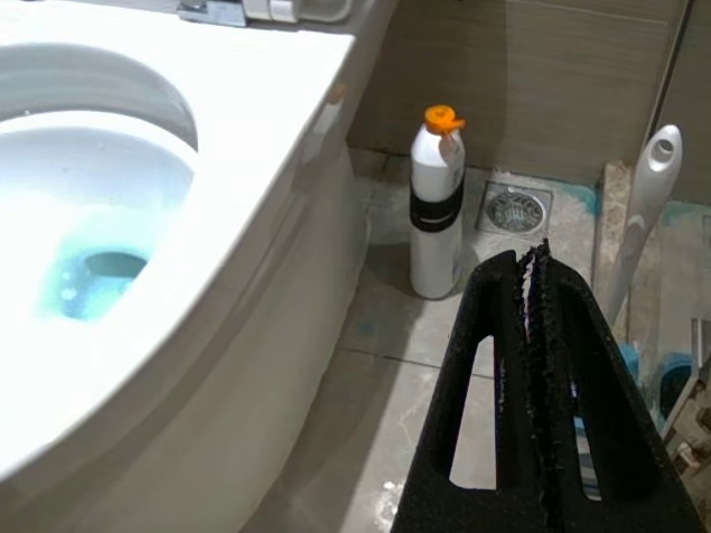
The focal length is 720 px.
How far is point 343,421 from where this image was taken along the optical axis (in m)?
0.833

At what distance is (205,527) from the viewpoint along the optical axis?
2.325 feet

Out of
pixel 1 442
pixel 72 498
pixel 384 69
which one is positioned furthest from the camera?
pixel 384 69

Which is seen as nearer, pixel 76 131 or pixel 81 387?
pixel 81 387

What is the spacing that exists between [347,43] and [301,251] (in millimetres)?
211

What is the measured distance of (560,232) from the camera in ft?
3.293

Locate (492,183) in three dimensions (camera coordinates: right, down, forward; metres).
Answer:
(0.203, -0.124, 1.075)

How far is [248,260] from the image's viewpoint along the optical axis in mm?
501

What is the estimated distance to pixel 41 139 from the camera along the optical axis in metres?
0.668

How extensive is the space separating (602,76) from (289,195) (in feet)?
1.859

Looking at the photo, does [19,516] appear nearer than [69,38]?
Yes

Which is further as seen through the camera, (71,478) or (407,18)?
(407,18)

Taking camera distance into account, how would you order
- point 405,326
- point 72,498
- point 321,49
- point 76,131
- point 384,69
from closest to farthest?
1. point 72,498
2. point 321,49
3. point 76,131
4. point 405,326
5. point 384,69

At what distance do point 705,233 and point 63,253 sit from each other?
771mm

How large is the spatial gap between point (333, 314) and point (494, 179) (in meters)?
0.362

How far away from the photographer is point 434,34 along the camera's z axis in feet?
3.123

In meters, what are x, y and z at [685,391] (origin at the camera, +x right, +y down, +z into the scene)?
(0.228, 0.086, 0.475)

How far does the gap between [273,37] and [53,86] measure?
19.1 centimetres

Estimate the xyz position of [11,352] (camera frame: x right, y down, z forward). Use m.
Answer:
(-0.286, 0.073, 0.644)

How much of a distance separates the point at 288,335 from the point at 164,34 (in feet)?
0.983

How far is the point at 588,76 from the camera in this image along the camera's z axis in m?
0.925

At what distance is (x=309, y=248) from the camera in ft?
2.451

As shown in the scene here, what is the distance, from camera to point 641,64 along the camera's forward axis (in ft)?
2.918
